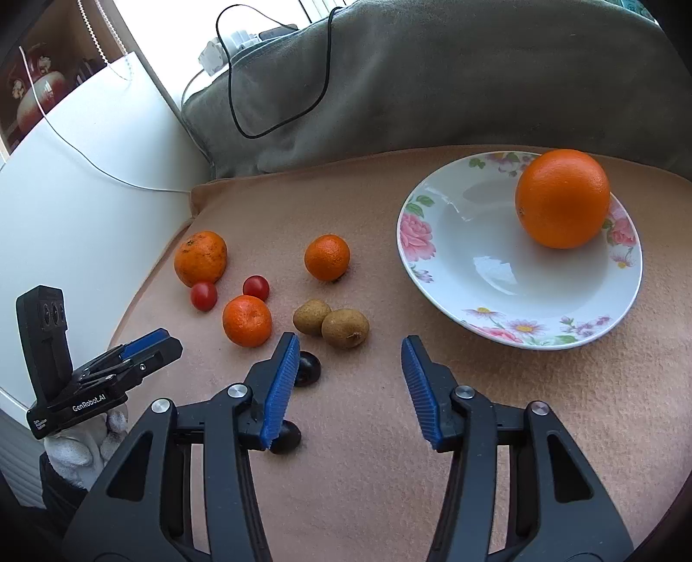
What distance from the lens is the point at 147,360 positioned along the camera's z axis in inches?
5.86

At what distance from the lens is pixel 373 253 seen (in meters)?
0.216

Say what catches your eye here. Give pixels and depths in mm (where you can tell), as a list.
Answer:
- grey blanket (432, 78): 184 mm
- floral white plate (497, 276): 154 mm
- white wall panel (87, 194)
- black cable (277, 126)

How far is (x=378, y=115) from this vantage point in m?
0.237

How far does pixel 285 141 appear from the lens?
1.077 feet

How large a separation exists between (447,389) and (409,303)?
0.099 meters

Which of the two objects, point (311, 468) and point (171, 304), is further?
point (171, 304)

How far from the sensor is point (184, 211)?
1.419 feet

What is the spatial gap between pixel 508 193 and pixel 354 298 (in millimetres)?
153

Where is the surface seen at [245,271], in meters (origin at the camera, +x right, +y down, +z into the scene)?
(-0.110, -0.002, 0.274)

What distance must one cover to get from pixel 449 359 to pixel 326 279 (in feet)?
0.359

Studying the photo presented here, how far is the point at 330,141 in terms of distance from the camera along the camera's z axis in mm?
286

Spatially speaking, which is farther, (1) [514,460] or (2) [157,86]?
(2) [157,86]

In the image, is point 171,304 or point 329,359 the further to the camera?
point 171,304

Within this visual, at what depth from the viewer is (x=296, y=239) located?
0.270 m

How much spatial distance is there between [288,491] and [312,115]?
0.355 meters

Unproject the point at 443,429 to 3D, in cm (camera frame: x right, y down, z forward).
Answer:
(2.8, 4.5, 6.4)

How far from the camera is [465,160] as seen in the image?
0.200 metres
